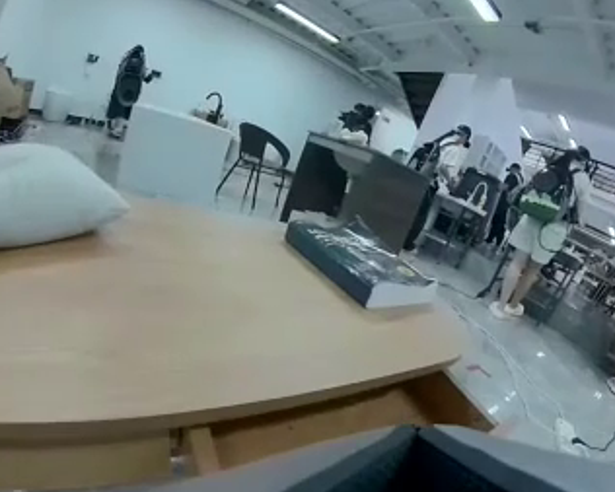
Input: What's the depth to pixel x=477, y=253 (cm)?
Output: 317.7 centimeters.
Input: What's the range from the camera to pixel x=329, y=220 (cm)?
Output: 223.4 centimeters.
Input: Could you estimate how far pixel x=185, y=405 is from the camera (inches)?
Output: 7.4 inches.
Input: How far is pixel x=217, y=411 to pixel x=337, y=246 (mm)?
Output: 354 millimeters.
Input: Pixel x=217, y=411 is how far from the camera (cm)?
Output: 19.5 centimeters.
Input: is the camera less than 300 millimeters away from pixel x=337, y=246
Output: No.
